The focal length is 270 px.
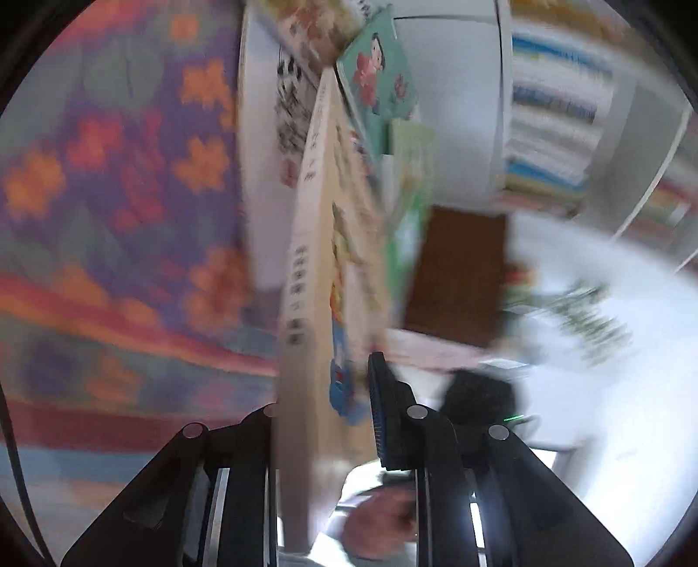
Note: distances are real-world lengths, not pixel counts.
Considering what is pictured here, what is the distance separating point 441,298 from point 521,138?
1.350 feet

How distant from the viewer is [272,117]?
13.1cm

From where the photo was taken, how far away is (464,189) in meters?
0.588

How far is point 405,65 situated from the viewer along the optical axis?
0.275 m

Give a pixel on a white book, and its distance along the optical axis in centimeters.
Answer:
(262,144), 13.3 centimeters

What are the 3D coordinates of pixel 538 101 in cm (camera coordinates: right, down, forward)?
(36.9, -36.5, 31.4)

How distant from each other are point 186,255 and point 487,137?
55.9 centimetres

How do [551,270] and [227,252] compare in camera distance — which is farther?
[551,270]

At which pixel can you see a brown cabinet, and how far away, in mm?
[458, 275], 589 mm

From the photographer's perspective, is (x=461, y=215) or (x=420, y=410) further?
(x=461, y=215)

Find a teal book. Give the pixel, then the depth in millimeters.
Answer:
[375,74], 200 millimeters

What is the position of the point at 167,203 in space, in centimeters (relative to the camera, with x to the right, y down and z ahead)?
(-8.1, -4.0, 9.7)

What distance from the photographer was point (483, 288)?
55.9cm

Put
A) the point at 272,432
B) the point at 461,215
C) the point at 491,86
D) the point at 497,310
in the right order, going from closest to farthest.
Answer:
1. the point at 272,432
2. the point at 491,86
3. the point at 497,310
4. the point at 461,215

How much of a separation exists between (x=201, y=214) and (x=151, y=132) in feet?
0.166

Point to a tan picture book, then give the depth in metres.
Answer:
(306,279), 0.081 metres

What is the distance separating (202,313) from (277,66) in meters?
0.155

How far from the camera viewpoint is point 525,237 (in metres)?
0.641

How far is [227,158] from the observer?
4.67 inches

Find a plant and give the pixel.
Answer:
(589, 314)

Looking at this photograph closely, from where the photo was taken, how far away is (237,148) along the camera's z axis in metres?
0.122

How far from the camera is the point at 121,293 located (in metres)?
0.085
